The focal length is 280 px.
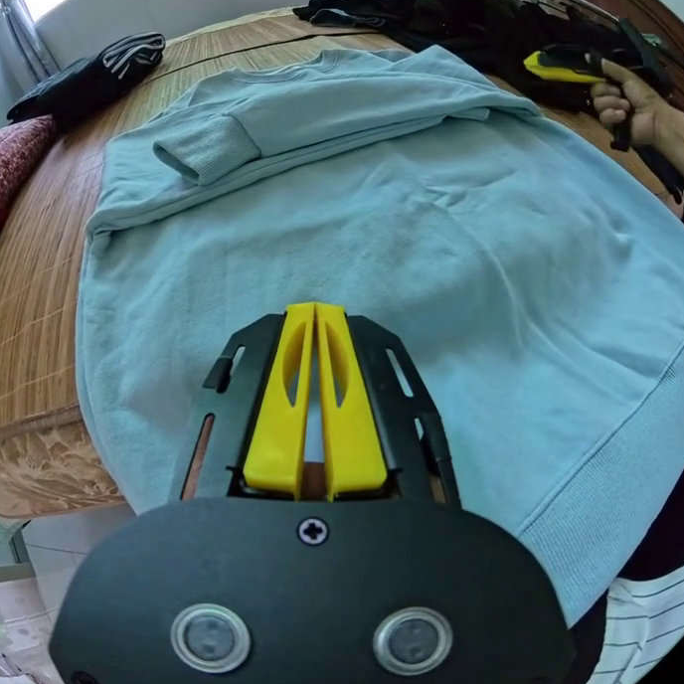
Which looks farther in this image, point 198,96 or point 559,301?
point 198,96

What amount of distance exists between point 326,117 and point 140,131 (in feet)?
1.27

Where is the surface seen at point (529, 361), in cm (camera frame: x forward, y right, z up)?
(23.3, 17.6, -2.1)

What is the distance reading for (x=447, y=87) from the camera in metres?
0.30

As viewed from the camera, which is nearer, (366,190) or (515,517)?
(515,517)

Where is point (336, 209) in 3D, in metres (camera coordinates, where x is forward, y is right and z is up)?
(0.273, -0.004, 0.138)

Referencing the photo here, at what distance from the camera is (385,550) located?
48 millimetres

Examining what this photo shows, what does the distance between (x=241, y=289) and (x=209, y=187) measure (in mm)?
152

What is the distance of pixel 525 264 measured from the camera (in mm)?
255

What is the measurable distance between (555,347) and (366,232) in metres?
0.22

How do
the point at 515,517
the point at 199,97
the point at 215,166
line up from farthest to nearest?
1. the point at 199,97
2. the point at 215,166
3. the point at 515,517

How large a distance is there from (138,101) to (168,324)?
77.3cm

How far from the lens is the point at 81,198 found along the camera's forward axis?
0.32 meters

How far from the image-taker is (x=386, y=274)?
0.810ft

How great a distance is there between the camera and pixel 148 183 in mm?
278

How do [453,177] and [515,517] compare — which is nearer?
[515,517]

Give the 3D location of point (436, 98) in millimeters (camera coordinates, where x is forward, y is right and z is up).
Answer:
(293, 146, 337)

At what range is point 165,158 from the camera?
26.1cm

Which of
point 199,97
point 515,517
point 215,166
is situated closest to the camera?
point 515,517

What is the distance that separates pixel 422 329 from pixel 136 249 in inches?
12.68

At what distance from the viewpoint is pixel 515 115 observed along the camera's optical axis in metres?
0.35

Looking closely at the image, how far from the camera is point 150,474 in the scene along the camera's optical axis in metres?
0.19

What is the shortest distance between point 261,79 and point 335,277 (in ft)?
1.75
